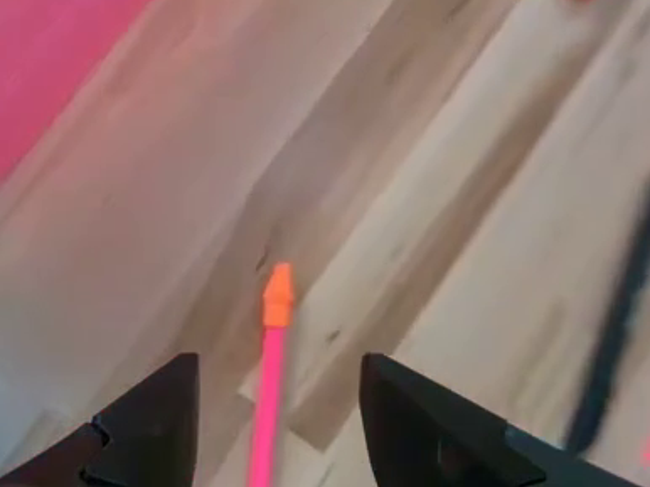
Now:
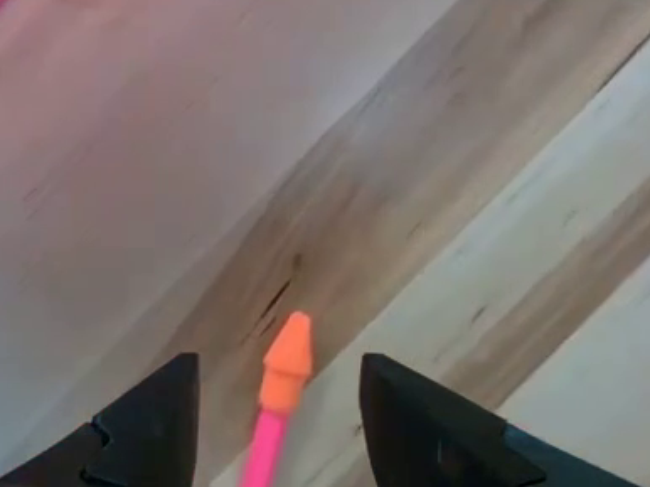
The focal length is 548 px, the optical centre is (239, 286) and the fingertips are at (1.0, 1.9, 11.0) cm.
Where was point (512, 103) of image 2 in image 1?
[391, 121]
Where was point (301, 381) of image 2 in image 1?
[290, 306]
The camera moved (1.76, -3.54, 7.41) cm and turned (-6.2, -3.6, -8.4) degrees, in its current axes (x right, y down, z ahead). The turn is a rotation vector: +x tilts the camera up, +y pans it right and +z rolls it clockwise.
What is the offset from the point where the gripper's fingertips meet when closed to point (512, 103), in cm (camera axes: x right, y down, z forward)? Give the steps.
Same point in image 1: (391, 121)
Lens distortion: small
With the camera's turn undone = (391, 121) rotated by (6.2, 3.6, 8.4) degrees = (464, 78)
Disparity in x = 464 - 512 = -48 px
Pixels from centre = 464 - 239 = 225 px
Depth = (focal length * move right - pixels from centre * move ahead) / disparity = (548 * 1.76 - 225 * 7.41) / (-48) = (964.48 - 1667.25) / (-48) = -702.77 / (-48) = 14.6 cm
Right of the camera = (x - centre x) * depth / focal length = (512 - 239) * 14.6 / 548 = 7.3 cm
Down from the camera = (y - centre y) * depth / focal length = (103 - 286) * 14.6 / 548 = -4.9 cm
Offset = (right, down, depth) - fingertips = (7.3, -4.9, 14.6) - (1.0, 1.9, 11.0) = (6.3, -6.8, 3.6) cm
Between the fingers? no
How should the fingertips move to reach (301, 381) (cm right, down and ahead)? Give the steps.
Same point in image 1: (290, 306)
Lens distortion: small
With the camera's turn undone = (290, 306) rotated by (6.2, 3.6, 8.4) degrees = (326, 257)
Disparity in y = 257 - 381 = -124 px
Pixels from centre = 257 - 286 = -29 px
Depth = (focal length * move down - pixels from centre * move ahead) / disparity = (548 * (-3.54) - (-29) * 7.41) / (-124) = (-1939.92 - (-214.89)) / (-124) = -1725.03 / (-124) = 13.9 cm
Right of the camera = (x - centre x) * depth / focal length = (301 - 239) * 13.9 / 548 = 1.6 cm
Down from the camera = (y - centre y) * depth / focal length = (381 - 286) * 13.9 / 548 = 2.4 cm
Offset = (right, down, depth) - fingertips = (1.6, 2.4, 13.9) - (1.0, 1.9, 11.0) = (0.6, 0.5, 2.9) cm
Between the fingers? no
